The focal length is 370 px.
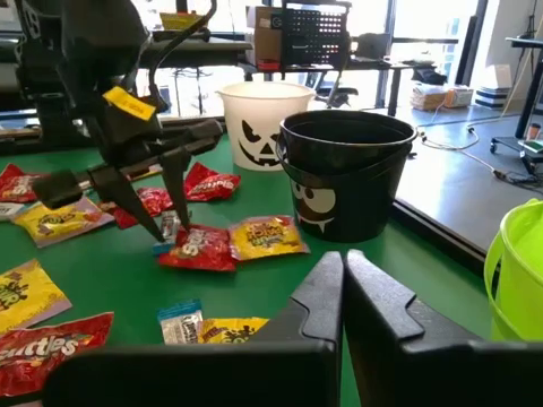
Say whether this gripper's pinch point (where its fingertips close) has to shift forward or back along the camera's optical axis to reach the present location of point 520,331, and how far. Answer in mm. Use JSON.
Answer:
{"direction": "forward", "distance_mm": 64}

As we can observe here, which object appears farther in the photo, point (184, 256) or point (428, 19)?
point (428, 19)

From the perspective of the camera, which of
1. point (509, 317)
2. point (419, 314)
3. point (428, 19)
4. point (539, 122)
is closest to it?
point (419, 314)

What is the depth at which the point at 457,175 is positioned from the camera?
9.321 ft

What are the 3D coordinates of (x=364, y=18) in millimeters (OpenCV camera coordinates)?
(946, -1868, 3637)

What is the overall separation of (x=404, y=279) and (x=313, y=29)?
7.207 ft

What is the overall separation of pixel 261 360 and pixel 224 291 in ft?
0.998

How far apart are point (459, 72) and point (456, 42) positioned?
449 millimetres

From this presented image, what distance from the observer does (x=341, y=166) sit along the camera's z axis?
1.153 feet

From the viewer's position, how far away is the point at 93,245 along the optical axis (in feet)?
1.305

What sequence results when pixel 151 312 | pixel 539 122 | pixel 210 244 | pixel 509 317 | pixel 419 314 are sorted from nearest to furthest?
pixel 419 314 → pixel 509 317 → pixel 151 312 → pixel 210 244 → pixel 539 122

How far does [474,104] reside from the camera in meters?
5.042

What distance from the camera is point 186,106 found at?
3.188 m

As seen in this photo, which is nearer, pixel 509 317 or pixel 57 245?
pixel 509 317

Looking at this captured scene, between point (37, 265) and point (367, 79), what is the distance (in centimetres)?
429.2

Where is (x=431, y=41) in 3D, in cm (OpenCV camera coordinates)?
(186.9, -189.7, 411.7)

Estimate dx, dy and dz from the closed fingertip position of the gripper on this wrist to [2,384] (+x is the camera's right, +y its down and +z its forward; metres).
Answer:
(-0.182, 0.090, 0.130)

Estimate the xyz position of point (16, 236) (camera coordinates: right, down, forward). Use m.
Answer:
(-0.266, 0.035, 0.415)

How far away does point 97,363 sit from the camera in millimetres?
37

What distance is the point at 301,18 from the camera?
2.163 m

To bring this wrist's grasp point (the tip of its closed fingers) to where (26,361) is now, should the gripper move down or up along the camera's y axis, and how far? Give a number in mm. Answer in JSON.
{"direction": "down", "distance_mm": 81}

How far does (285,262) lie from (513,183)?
3.001 meters

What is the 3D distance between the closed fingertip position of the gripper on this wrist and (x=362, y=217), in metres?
0.279

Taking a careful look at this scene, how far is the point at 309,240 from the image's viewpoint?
1.323 ft

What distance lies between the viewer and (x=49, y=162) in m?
0.620

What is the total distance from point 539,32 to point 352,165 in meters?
5.196
